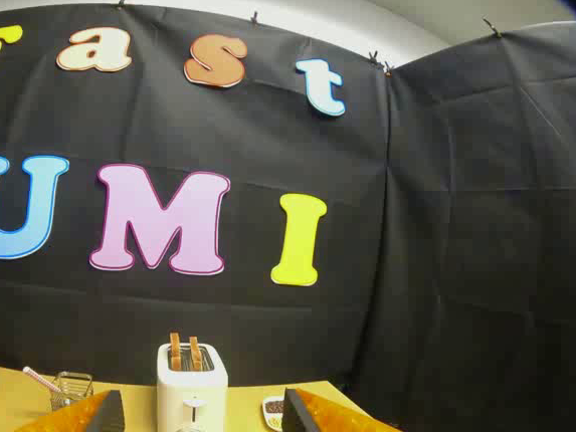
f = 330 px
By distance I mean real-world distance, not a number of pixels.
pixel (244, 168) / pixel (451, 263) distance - 0.678 m.
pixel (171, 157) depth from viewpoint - 0.803 m.
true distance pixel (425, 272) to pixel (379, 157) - 0.465 m.
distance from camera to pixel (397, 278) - 1.001 m.
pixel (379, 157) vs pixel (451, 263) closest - Pixel (451, 263).
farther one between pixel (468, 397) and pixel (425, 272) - Pixel (425, 272).
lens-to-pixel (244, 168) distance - 0.886 m.
